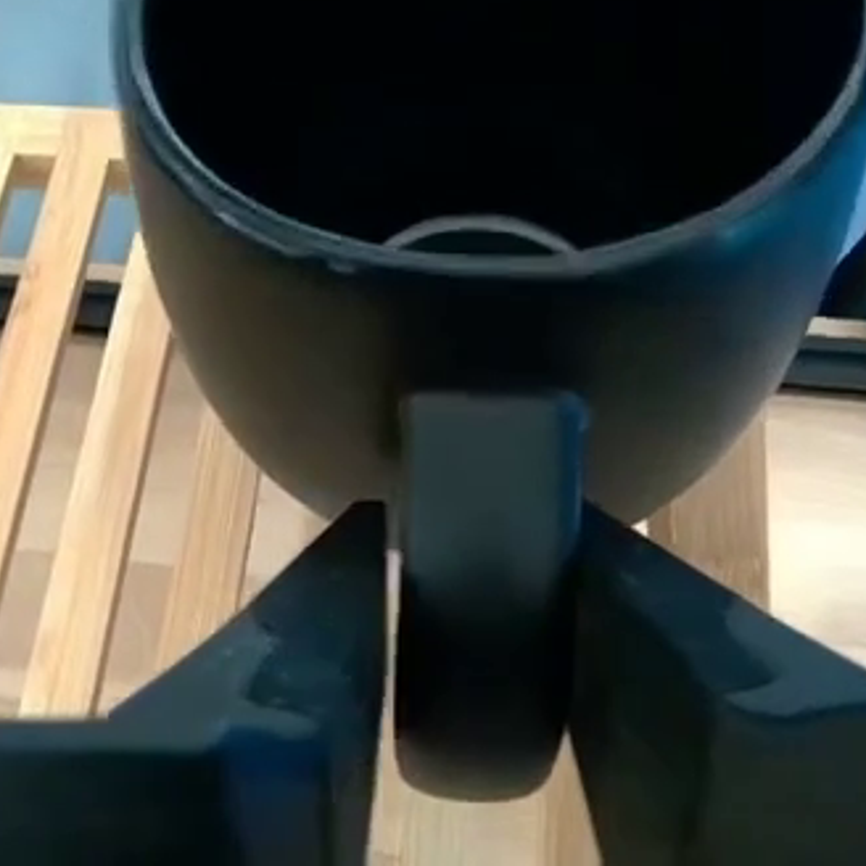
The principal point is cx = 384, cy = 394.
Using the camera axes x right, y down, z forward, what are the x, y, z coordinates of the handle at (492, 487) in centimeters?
(1.1, 1.0, 8.5)

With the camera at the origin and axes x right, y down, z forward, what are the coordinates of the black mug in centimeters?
(2.0, -4.6, 14.8)

